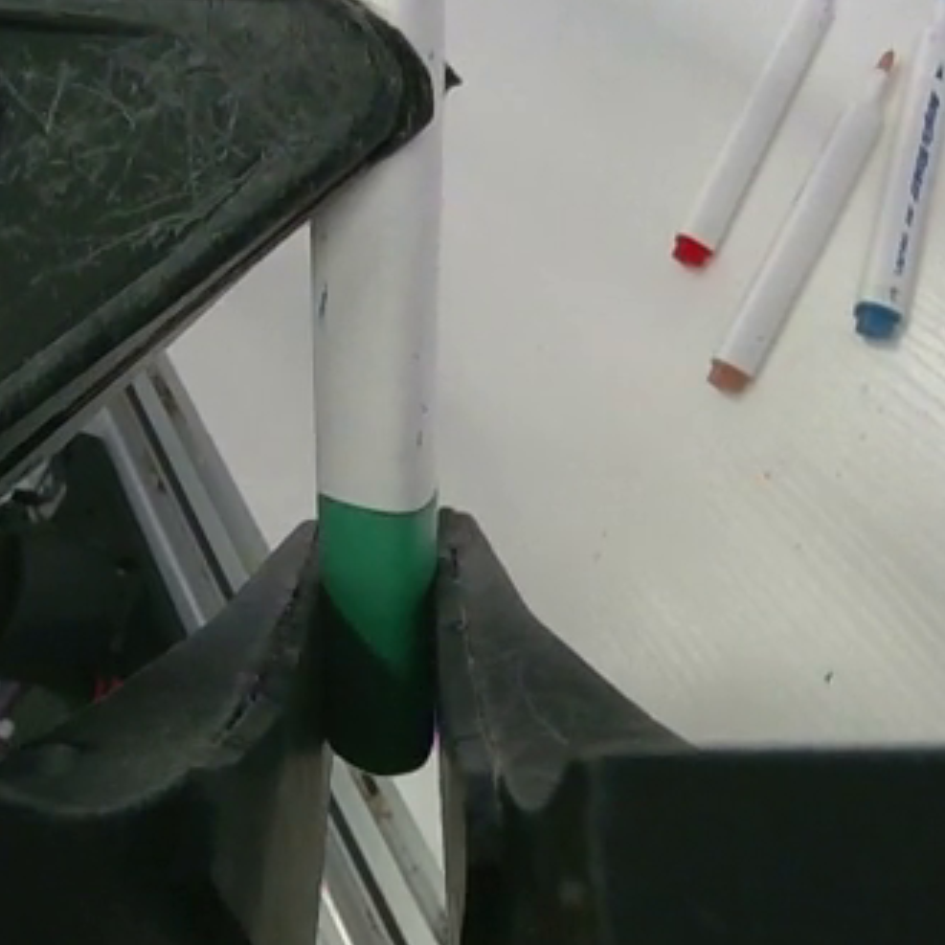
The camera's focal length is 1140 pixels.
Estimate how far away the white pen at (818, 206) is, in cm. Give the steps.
Physical size ≈ 10.9 cm
Opposite edges: (724, 388), (892, 64)
Apparent size = √((892 - 724)² + (388 - 64)²) = 365 px
Depth = focal length · physical size / apparent size = 1140 · 10.9 / 365 = 34.0 cm
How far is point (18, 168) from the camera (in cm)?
10.2
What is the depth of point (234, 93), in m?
0.099
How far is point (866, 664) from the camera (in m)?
0.289
